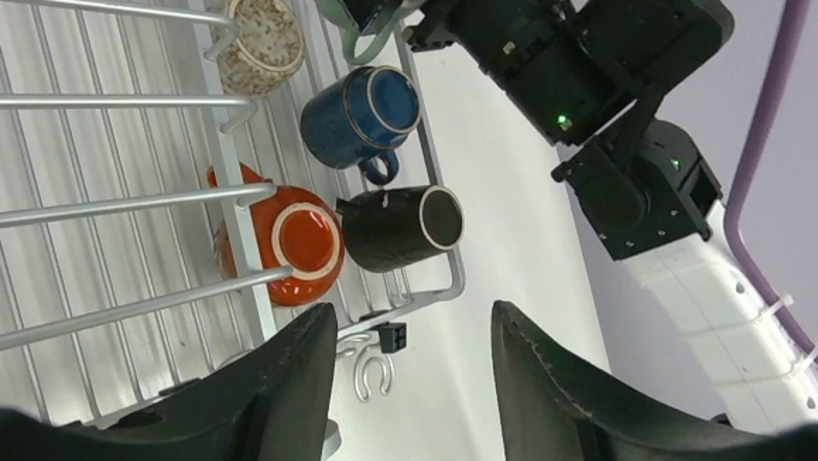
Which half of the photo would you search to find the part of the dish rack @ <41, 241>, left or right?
left
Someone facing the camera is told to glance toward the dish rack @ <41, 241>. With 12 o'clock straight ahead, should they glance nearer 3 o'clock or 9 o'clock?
3 o'clock
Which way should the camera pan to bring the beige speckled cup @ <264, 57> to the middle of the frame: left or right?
left
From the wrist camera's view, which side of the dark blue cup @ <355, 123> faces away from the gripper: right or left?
left
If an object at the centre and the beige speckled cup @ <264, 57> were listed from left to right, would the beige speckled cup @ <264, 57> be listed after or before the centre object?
before
